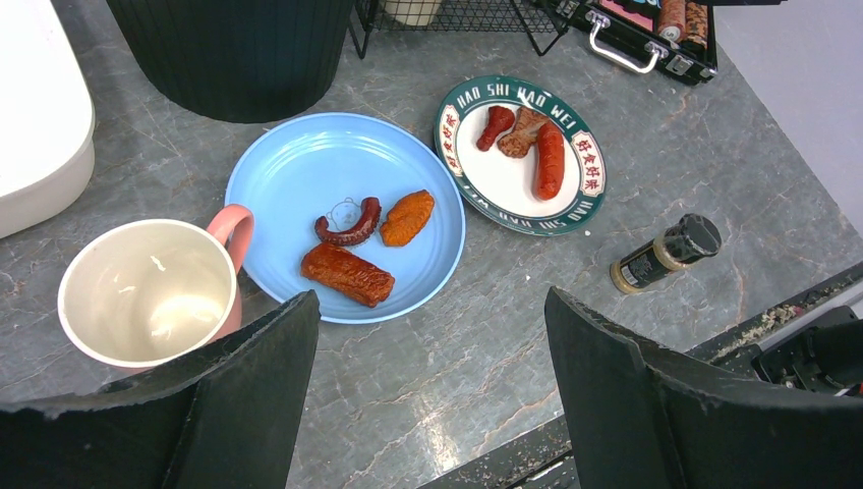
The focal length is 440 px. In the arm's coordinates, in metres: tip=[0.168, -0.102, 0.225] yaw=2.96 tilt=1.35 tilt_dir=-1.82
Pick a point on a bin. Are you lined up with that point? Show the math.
Bin: at (233, 51)
Spot straight below the gripper: (353, 392)
Gap right in the picture ~ -0.118 m
Gap up in the picture ~ 0.227 m
Picture right, in the arm's axes = (cos(yaw), sin(yaw)) = (cos(2.96), sin(2.96)) = (-0.984, 0.181)
Picture up, in the arm's axes = (-sin(yaw), cos(yaw)) = (-0.181, -0.984)
Move = gap right * picture right + gap up * picture up = -0.118 * (-0.984, 0.181) + 0.227 * (-0.181, -0.984) = (0.075, -0.245) m
New position = tip + move = (0.168, -0.102) + (0.075, -0.245) = (0.243, -0.347) m
Length of the move = sqrt(0.075**2 + (-0.245)**2) = 0.256 m
Lined up (within 0.02 m)? 0.256 >= 0.02, so no
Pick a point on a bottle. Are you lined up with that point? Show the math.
Bottle: at (667, 253)
Spot straight below the gripper: (353, 392)
Gap right in the picture ~ 0.258 m
Gap up in the picture ~ 0.117 m
Picture right, in the arm's axes = (cos(yaw), sin(yaw)) = (cos(2.96), sin(2.96)) = (-0.984, 0.181)
Picture up, in the arm's axes = (-sin(yaw), cos(yaw)) = (-0.181, -0.984)
Move = gap right * picture right + gap up * picture up = 0.258 * (-0.984, 0.181) + 0.117 * (-0.181, -0.984) = (-0.275, -0.068) m
New position = tip + move = (0.168, -0.102) + (-0.275, -0.068) = (-0.107, -0.170) m
Length of the move = sqrt((-0.275)**2 + (-0.068)**2) = 0.283 m
Lined up (within 0.02 m)? 0.283 >= 0.02, so no
